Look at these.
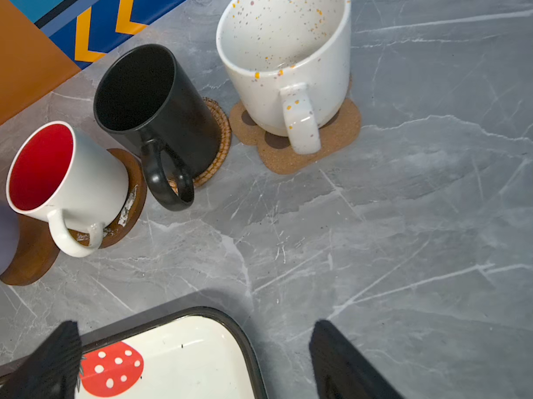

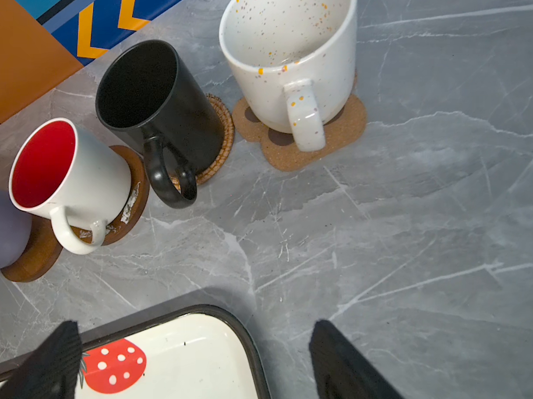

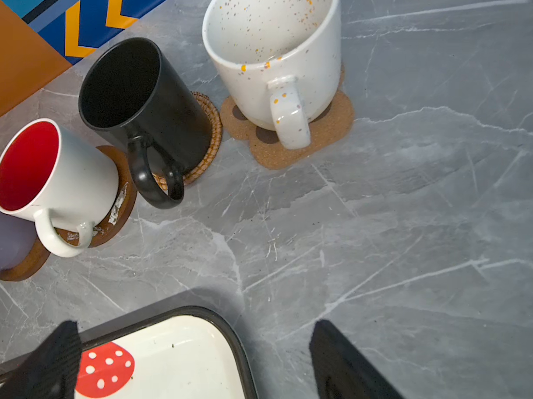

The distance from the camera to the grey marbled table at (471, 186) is 233 millimetres.
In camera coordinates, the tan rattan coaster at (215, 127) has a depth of 287 millimetres.
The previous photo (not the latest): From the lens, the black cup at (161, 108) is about 197 millimetres away.
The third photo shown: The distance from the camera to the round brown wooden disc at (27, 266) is 286 millimetres.
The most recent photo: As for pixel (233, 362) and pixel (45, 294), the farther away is pixel (45, 294).
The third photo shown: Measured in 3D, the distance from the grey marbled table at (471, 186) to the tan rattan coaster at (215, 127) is 199 millimetres.
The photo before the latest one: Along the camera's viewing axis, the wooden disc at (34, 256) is 297 millimetres out.
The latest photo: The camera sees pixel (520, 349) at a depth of 207 millimetres.
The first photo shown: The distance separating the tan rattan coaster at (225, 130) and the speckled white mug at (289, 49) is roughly 93 millimetres.
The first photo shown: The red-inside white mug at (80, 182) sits 225 millimetres from the camera.
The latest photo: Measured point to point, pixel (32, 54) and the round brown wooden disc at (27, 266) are 309 millimetres apart.
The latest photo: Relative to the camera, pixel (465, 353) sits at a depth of 210 millimetres.
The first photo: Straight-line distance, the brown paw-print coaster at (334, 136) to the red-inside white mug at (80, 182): 221 millimetres.
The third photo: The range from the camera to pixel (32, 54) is 370 millimetres.
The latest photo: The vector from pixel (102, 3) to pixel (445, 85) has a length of 424 millimetres.
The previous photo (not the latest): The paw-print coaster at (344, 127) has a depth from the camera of 264 millimetres.
